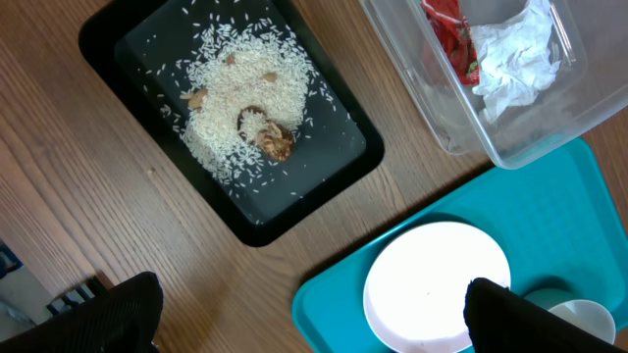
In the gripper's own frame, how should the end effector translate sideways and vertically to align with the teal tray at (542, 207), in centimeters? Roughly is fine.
29 cm right, then 14 cm down
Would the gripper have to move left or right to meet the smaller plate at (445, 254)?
Right
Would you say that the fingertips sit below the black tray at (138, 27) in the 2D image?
Yes
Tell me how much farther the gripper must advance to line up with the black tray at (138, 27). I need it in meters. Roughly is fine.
0.28 m
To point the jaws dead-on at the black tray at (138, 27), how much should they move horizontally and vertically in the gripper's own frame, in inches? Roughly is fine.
7 in left, then 3 in up
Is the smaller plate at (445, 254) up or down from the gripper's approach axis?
Down
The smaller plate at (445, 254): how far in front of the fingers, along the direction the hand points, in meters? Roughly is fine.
0.25 m
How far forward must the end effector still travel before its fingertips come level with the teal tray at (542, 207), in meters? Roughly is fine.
0.27 m
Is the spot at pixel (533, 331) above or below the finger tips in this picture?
Below
